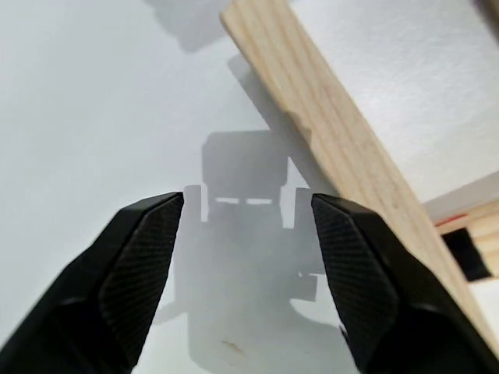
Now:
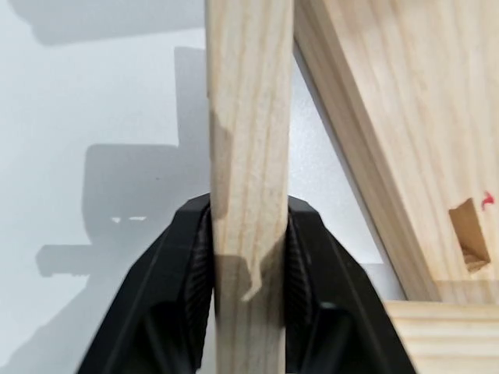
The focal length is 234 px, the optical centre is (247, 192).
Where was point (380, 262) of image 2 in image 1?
out of view
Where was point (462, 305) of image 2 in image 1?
out of view
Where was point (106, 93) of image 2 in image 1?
[231, 88]
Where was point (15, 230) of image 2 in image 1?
hidden
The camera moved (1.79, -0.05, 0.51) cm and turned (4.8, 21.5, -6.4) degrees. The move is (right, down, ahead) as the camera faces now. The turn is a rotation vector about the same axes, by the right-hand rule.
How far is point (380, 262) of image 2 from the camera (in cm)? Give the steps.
Same point in image 1: out of view, so can't triangulate
Estimated depth ≈ 13.5 cm
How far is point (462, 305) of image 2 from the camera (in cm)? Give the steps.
Same point in image 1: out of view, so can't triangulate
Estimated depth ≈ 11.0 cm
